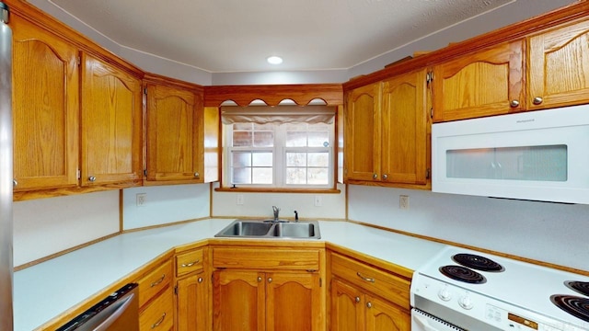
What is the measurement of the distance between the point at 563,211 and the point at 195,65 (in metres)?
2.85

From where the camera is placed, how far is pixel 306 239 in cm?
179

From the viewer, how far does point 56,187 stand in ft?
3.75

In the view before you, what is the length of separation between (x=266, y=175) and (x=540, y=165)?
6.71 feet

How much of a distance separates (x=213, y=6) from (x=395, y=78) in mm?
1253

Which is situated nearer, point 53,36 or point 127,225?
point 53,36

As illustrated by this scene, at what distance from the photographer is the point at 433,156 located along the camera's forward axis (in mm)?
1424

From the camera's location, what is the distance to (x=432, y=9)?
1475mm

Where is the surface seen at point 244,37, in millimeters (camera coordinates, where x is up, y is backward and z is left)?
(950, -1762, 371)

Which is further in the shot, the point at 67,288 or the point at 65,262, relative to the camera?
the point at 65,262

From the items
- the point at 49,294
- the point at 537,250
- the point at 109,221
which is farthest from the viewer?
the point at 109,221

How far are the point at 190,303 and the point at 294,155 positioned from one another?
1.56 meters

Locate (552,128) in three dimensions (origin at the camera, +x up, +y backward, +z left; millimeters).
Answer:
(163, -1039, -1127)

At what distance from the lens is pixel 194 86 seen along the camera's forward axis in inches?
80.3

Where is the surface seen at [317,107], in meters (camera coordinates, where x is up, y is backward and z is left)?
(0.57, -2.32, -0.23)

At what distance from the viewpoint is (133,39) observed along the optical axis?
183cm

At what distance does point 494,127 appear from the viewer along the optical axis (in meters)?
1.19

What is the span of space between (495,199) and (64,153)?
243 centimetres

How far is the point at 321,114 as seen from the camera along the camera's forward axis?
232cm

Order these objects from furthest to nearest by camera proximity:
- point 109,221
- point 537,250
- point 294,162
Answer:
point 294,162
point 109,221
point 537,250

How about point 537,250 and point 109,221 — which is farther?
point 109,221

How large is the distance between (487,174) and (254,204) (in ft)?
6.17

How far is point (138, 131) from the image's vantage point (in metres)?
1.71
